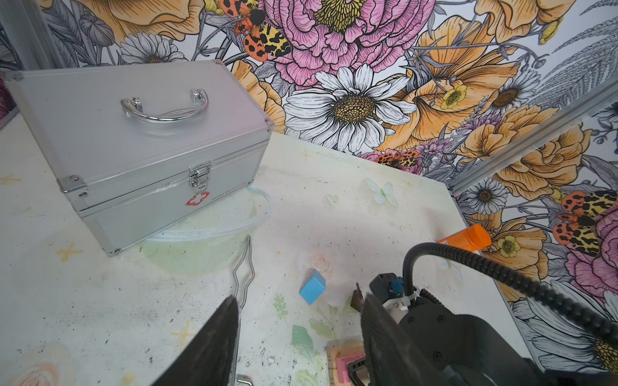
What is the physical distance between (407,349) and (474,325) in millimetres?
129

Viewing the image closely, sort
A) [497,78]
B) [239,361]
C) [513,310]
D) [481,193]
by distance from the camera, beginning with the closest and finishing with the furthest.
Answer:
1. [239,361]
2. [497,78]
3. [513,310]
4. [481,193]

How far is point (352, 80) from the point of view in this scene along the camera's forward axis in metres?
0.50

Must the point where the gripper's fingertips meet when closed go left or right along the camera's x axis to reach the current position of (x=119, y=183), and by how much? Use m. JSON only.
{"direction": "left", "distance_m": 0.183}

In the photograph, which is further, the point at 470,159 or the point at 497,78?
the point at 470,159

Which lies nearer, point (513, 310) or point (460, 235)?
point (460, 235)

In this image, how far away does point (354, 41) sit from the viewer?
437 mm

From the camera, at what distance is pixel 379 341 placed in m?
0.08

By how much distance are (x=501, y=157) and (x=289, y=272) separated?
0.79 m

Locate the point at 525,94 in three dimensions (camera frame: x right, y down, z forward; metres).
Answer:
(0.577, -0.220, 0.556)

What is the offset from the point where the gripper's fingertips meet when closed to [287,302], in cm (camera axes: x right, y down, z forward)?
(-2.3, 13.5, 27.3)

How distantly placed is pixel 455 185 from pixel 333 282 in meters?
0.70

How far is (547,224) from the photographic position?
0.61 m

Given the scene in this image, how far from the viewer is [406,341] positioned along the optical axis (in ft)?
0.22

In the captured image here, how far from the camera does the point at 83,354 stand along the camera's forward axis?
0.814ft

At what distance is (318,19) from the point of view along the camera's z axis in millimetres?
405

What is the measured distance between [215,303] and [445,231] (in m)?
0.66

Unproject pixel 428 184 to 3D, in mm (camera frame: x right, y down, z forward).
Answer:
(449, -3, 764)

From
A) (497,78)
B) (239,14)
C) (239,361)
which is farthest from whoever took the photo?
(497,78)

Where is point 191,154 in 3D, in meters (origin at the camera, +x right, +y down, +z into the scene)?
(-0.133, -0.035, 0.262)

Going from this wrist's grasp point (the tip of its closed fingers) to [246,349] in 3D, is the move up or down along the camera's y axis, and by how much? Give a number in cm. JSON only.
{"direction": "down", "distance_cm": 16.8}

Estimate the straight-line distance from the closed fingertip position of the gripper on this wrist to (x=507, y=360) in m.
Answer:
0.15

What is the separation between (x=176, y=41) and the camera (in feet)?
1.38

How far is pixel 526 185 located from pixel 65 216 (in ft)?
3.58

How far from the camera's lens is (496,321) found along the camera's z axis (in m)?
0.54

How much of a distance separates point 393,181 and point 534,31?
41.5cm

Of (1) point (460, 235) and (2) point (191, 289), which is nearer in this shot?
(2) point (191, 289)
